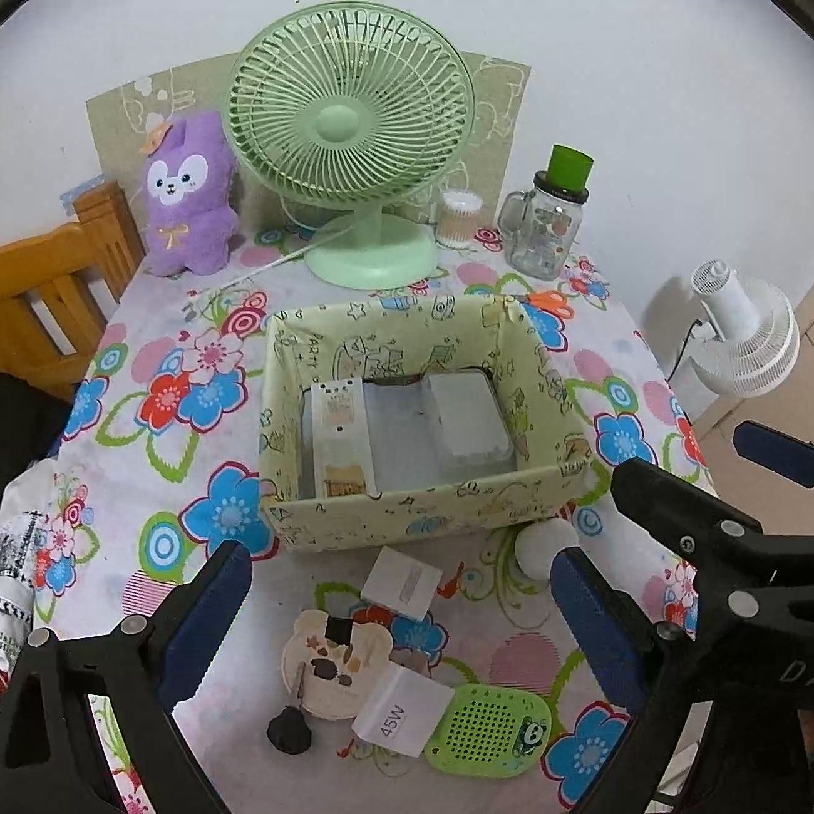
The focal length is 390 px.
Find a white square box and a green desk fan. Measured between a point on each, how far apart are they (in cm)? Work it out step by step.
White square box: at (402, 583), depth ~ 24.3 cm
Green desk fan: at (351, 126), depth ~ 22.4 cm
Difference across the image ~ 34.0 cm
Depth difference = 24.3 - 22.4 = 1.9 cm
Distance = sqrt(difference across the image**2 + depth difference**2) = sqrt(34.0**2 + 1.9**2) = 34.1 cm
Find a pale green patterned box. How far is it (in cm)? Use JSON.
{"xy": [414, 517], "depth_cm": 21.7}
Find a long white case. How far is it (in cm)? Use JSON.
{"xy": [340, 439], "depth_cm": 28.8}
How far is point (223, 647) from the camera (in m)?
0.227
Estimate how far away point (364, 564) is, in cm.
27.0
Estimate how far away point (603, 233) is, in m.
0.555
